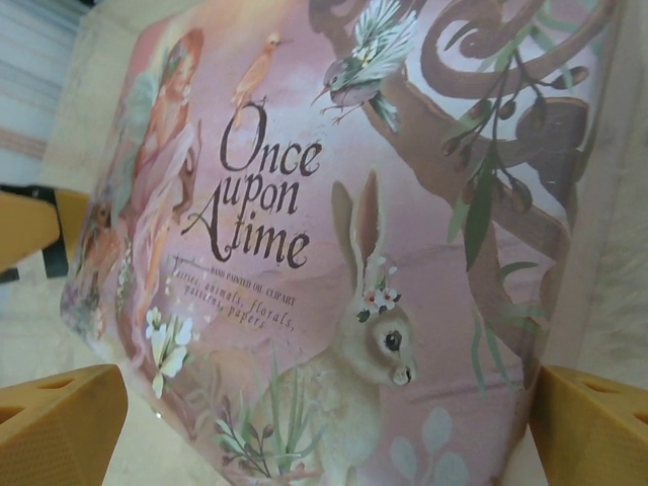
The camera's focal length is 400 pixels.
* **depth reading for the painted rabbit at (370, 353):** 0.094m
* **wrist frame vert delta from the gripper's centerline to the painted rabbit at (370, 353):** Up by 0.006m
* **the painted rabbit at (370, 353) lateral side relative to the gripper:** Right
